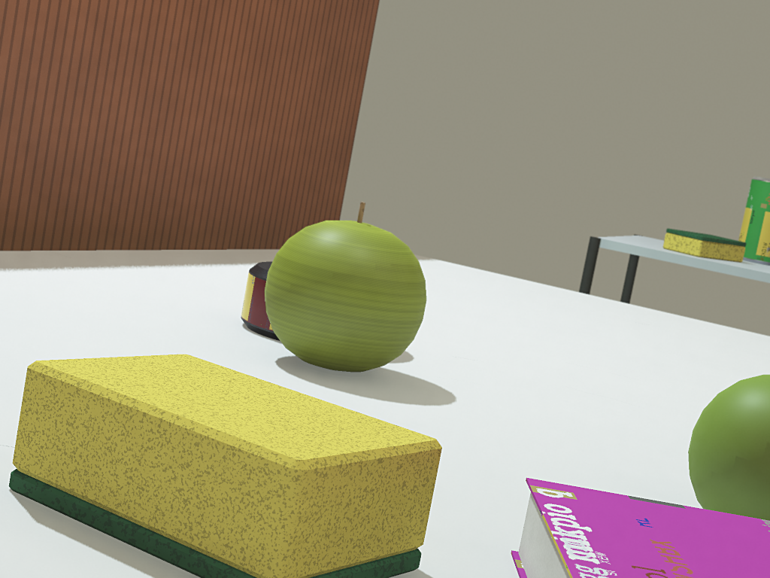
### Point (462, 390) vs point (673, 531), which is nearer the lens?
point (673, 531)

### Work out how far the sponge @ (223, 469) is from point (133, 403).
37 millimetres

### Would you say the sponge @ (223, 469) sits under 100 millimetres away from the camera?
no

### What's the spatial distance between point (462, 390) and point (673, 531)?
301 millimetres

